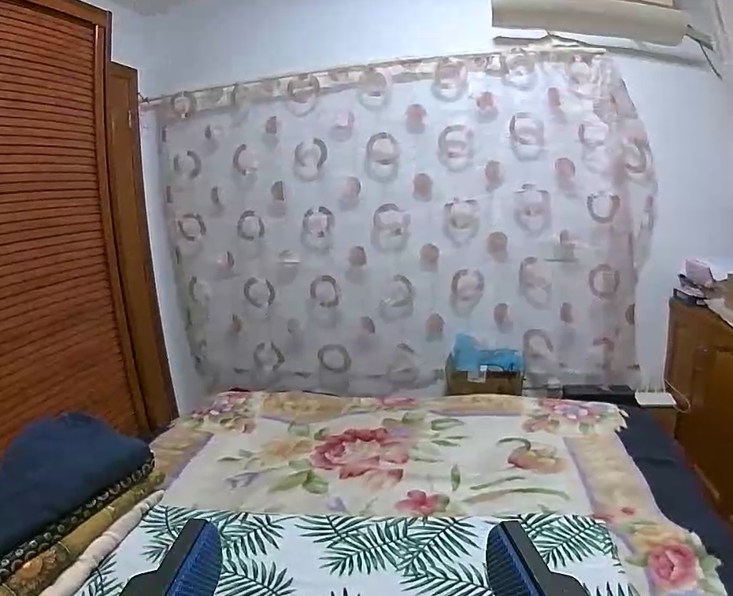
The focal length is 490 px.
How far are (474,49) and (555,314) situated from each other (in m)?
1.226

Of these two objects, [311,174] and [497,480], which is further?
[311,174]

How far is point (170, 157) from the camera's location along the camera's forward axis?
2211 mm

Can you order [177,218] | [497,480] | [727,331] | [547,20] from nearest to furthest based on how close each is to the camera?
[497,480]
[727,331]
[547,20]
[177,218]

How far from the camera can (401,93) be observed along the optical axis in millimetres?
2051

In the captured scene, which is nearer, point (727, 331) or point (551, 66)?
point (727, 331)

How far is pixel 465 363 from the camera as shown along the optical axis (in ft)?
6.653

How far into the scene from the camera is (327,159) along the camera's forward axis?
212.8cm

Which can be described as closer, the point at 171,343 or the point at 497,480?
the point at 497,480

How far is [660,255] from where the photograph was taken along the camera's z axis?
1.942 metres

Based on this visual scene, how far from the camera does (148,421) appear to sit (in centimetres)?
137.1

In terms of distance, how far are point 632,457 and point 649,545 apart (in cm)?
38.5

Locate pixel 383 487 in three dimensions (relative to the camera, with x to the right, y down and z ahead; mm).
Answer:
(36, 398, 995)

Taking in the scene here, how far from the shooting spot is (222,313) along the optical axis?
2.272 metres

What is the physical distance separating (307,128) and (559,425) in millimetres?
1604

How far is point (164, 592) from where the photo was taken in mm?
77

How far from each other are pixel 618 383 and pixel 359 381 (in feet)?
3.886

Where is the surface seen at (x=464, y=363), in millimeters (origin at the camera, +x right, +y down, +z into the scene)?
(409, 264, 2028)

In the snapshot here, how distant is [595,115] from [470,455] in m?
1.635

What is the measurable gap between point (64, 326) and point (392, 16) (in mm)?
1858

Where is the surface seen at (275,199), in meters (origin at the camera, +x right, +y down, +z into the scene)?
(-0.396, -0.450, 2.174)

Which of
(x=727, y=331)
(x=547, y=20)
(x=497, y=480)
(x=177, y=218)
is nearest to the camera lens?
(x=497, y=480)

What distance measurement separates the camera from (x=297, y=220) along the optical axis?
7.129 ft
